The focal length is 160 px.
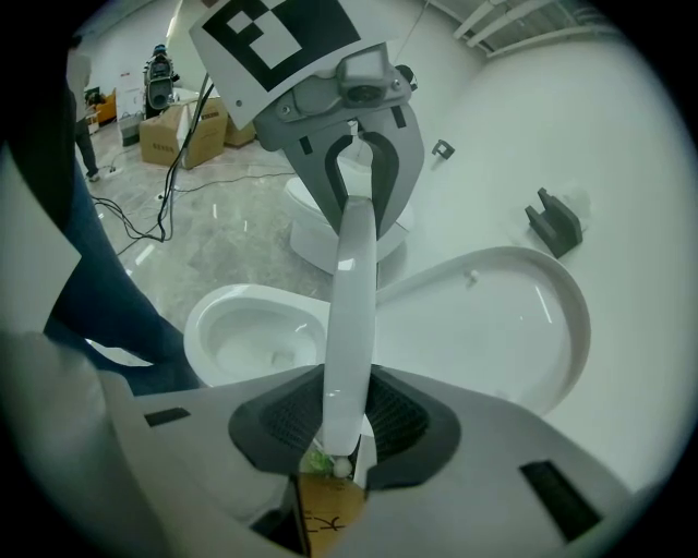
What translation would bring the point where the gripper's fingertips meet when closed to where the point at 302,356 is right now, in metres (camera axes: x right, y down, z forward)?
(-0.174, 0.238, 0.474)

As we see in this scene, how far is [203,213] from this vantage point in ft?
2.93

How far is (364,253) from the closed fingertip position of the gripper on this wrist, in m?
0.07

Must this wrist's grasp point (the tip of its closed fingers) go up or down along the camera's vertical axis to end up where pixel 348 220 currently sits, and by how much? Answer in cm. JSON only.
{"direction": "up", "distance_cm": 9.7}

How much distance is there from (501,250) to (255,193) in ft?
5.45

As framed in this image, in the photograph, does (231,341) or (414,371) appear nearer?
(414,371)

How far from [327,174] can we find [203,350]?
476mm

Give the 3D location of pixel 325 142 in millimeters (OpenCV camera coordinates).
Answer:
(-16, -92, 89)

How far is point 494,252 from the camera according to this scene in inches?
10.59

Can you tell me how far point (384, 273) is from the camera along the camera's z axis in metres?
1.23

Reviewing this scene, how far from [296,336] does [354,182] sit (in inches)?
62.61

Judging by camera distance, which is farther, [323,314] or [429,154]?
[429,154]

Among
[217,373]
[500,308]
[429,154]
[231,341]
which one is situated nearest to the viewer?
[500,308]

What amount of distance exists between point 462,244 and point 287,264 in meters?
1.00

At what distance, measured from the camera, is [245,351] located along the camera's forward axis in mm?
508

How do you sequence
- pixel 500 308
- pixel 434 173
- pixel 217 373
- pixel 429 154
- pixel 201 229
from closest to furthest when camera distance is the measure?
pixel 500 308 → pixel 217 373 → pixel 201 229 → pixel 434 173 → pixel 429 154

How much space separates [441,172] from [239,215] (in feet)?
5.07

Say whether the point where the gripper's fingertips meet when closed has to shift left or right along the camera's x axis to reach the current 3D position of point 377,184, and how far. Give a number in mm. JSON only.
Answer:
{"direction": "right", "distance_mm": 31}

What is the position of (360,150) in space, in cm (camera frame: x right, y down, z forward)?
(13.4, -168.3, 179.2)

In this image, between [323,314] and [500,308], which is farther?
[323,314]

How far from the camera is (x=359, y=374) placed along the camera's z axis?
0.08 metres

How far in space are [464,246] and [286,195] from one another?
0.93 m

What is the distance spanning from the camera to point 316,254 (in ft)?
3.50

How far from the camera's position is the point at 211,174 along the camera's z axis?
108.2 cm

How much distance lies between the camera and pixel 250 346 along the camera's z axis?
0.53 meters

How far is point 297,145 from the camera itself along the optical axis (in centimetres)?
8.9

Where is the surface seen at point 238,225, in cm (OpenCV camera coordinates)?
(-79.1, -39.6, 99.7)
